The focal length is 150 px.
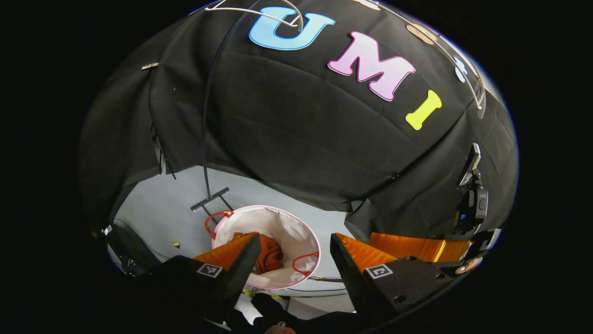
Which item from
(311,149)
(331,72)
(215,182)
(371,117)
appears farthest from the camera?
(215,182)

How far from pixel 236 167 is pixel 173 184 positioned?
0.495 m

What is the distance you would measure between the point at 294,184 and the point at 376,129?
0.607m

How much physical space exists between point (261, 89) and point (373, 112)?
1.567 feet

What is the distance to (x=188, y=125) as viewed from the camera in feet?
2.194

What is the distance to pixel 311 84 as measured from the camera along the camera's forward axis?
0.481m

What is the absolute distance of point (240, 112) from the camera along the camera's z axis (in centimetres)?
60.6

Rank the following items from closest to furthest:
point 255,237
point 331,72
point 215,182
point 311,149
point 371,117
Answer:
point 255,237
point 331,72
point 371,117
point 311,149
point 215,182

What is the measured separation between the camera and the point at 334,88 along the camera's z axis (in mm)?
483

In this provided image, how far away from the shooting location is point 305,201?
106.6cm

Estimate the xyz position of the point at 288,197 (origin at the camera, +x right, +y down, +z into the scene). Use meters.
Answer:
(-0.052, 0.234, 1.088)

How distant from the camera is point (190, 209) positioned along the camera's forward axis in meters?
0.738

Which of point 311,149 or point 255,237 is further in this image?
point 311,149

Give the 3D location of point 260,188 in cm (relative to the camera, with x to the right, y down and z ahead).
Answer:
(-25.7, 14.8, 105.3)

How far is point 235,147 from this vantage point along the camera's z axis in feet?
2.572

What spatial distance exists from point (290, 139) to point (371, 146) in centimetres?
39.3

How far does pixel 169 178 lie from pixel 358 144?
4.016ft

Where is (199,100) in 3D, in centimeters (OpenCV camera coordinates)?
(-48.9, -40.1, 56.2)

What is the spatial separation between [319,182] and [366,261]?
31.77 inches

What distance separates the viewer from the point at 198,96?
542mm

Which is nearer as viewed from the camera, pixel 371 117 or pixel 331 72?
pixel 331 72

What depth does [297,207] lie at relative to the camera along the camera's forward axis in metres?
1.061

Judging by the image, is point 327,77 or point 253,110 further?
point 253,110
